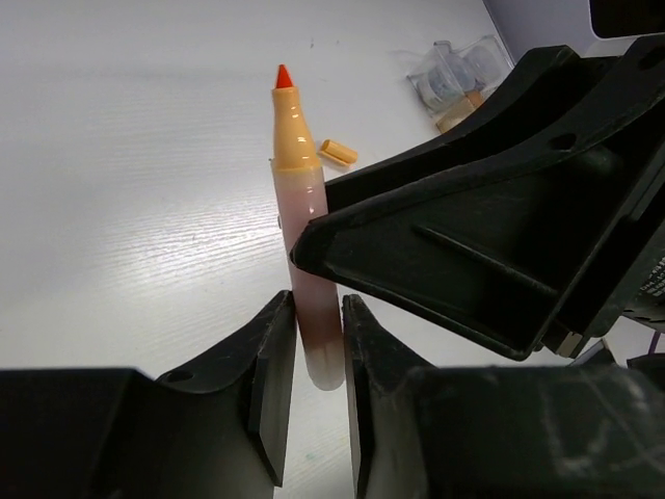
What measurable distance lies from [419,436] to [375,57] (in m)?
0.597

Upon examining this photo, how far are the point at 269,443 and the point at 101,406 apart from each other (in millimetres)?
70

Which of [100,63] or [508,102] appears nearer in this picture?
[508,102]

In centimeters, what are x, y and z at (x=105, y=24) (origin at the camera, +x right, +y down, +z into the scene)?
(-21.4, -21.5, 37.5)

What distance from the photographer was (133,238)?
1.085 ft

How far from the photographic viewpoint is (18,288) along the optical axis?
282 millimetres

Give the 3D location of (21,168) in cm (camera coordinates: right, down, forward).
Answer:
(-23.9, -6.6, 30.5)

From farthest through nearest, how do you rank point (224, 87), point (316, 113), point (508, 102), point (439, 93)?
1. point (439, 93)
2. point (316, 113)
3. point (224, 87)
4. point (508, 102)

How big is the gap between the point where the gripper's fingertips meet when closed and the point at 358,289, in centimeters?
3.3

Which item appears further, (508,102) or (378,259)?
(508,102)

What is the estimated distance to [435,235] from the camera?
0.117 metres

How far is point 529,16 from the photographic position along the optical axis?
772 mm

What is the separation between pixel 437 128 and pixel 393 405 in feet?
1.912

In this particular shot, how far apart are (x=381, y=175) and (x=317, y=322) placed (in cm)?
5.7

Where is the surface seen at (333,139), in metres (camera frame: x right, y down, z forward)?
(-0.003, -0.134, 0.471)

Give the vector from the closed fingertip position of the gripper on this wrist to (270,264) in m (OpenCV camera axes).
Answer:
(-0.055, -0.008, 0.235)

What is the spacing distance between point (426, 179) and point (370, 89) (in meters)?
0.458

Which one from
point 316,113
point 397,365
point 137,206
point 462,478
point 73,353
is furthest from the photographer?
point 316,113

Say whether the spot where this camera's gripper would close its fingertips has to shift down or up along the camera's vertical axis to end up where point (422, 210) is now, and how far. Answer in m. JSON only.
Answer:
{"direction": "up", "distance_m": 0.029}

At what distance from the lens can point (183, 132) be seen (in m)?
0.381

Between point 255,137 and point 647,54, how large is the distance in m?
0.355

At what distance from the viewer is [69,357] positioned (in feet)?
0.934

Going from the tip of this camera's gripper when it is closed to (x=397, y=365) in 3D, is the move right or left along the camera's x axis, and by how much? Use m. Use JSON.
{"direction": "right", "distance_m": 0.018}

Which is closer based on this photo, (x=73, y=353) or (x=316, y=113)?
(x=73, y=353)

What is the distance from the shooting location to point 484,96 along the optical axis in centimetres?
58.9

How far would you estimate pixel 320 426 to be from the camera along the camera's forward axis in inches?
14.18

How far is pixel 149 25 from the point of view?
397mm
